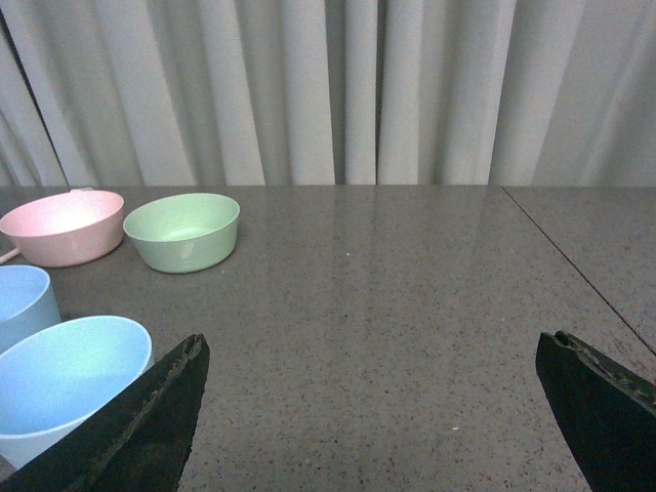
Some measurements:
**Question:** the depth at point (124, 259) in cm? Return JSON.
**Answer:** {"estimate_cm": 43.6}

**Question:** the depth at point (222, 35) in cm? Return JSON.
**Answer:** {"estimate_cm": 51.9}

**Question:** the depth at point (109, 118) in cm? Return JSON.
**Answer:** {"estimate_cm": 61.1}

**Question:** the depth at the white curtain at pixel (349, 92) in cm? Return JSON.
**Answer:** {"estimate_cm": 56.5}

